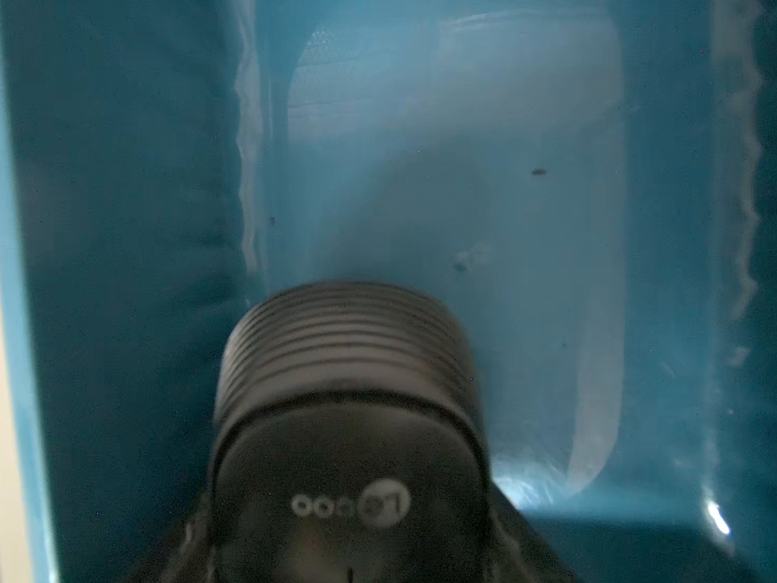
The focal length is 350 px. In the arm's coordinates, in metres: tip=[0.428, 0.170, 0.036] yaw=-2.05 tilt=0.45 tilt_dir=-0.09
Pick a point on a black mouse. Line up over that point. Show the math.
Black mouse: pixel (349, 402)
Spot straight below the gripper: (367, 444)
Gap right in the picture ≈ 0.004 m
Gap up in the picture ≈ 0.031 m
Picture right, in the arm's axes = (cos(yaw), sin(yaw)) = (cos(-2.05), sin(-2.05)) = (-0.461, -0.887)
Picture up, in the arm's axes = (-sin(yaw), cos(yaw)) = (0.887, -0.461)
Move = gap right × picture right + gap up × picture up = 0.004 × (-0.461, -0.887) + 0.031 × (0.887, -0.461) = (0.026, -0.018) m
New position = tip + move = (0.428, 0.170) + (0.026, -0.018) = (0.454, 0.152) m
Length of the move = √(0.026² + (-0.018)²) = 0.032 m
Lined up to begin with (within 0.02 m)? 0.032 ≥ 0.02, so no
